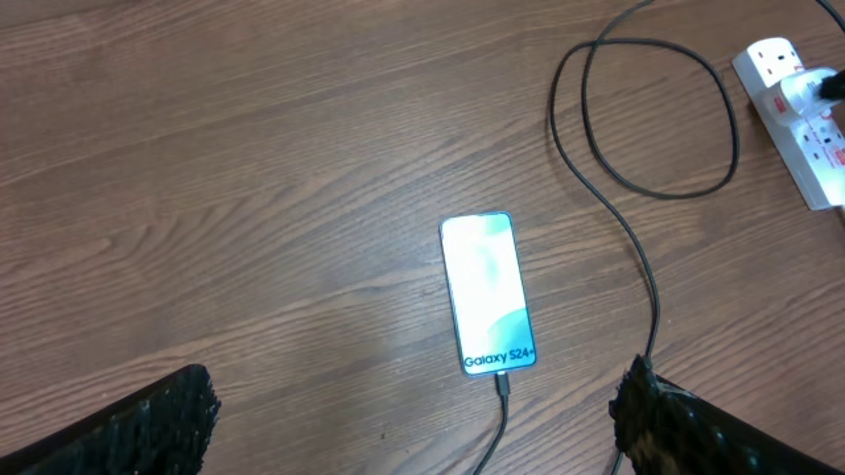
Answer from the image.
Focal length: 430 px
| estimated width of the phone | 7.3 centimetres |
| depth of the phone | 42.7 centimetres |
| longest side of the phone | 15.9 centimetres |
